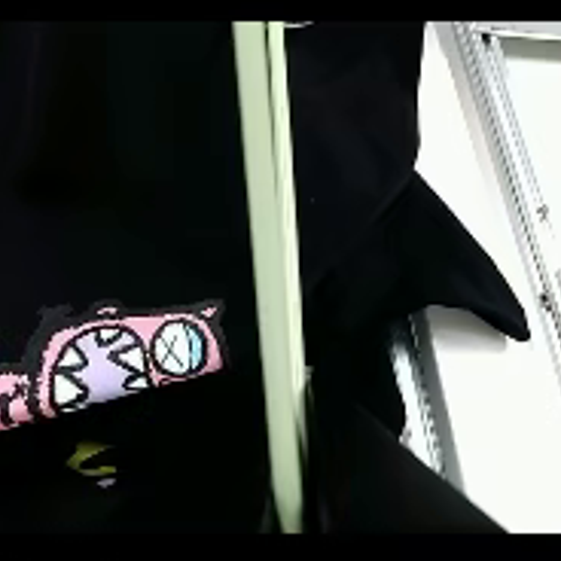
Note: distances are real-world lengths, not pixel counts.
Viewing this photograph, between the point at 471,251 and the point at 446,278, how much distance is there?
23mm

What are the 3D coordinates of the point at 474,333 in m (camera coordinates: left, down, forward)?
(-0.107, 0.029, 0.403)

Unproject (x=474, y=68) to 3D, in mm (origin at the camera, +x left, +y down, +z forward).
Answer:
(-131, -143, 495)

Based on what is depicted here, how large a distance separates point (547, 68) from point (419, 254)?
0.21 meters

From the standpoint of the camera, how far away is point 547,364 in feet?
1.32

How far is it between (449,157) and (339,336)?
154mm

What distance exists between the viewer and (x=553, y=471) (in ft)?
1.23

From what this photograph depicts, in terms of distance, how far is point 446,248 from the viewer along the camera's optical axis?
39.4cm

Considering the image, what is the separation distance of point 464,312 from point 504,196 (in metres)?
0.09

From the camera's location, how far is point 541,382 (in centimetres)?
39.8

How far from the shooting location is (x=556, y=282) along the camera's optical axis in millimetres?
417

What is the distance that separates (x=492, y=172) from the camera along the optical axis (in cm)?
45.5

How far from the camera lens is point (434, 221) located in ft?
1.31

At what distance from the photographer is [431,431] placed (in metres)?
0.38

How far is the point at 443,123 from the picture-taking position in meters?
0.47

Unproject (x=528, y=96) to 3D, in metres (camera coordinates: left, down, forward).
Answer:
(-0.166, -0.123, 0.489)

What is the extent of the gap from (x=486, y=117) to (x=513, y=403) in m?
0.19

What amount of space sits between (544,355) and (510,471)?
7.2 cm
